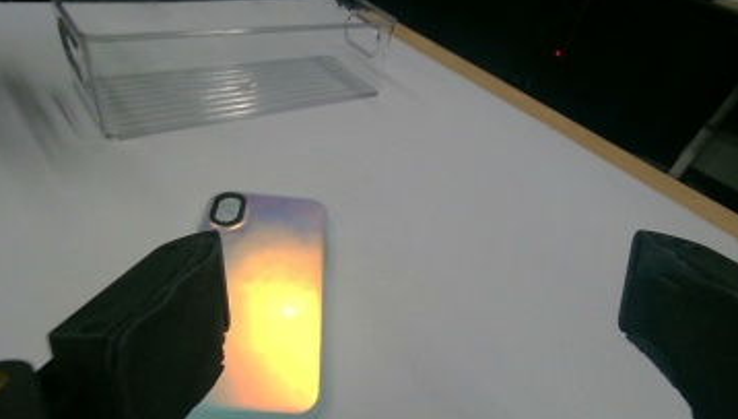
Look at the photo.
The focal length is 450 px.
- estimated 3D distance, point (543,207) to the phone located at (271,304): 23.9 centimetres.
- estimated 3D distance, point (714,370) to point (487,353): 18.1 centimetres.
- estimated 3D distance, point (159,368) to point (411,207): 27.1 centimetres.
